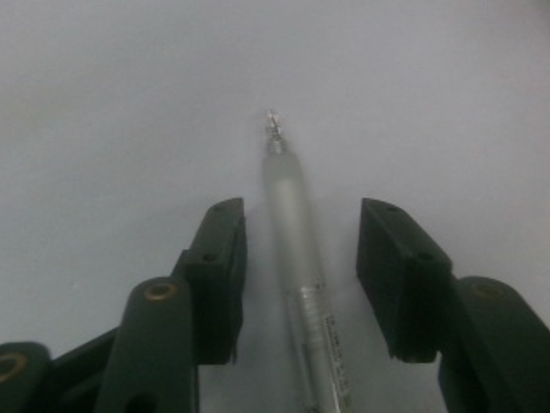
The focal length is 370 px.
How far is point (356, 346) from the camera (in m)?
0.10
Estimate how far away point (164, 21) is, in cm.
12.7
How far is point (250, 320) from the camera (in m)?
0.10
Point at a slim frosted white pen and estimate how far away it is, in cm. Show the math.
Position in the image: (315, 339)
Opposite edges: (280, 266), (318, 260)
Apparent size = √((318 - 280)² + (266 - 260)²) = 38 px
Real size ≈ 1.1 cm
Distance = focal length · real size / apparent size = 370 · 1.1 / 38 = 10.7 cm
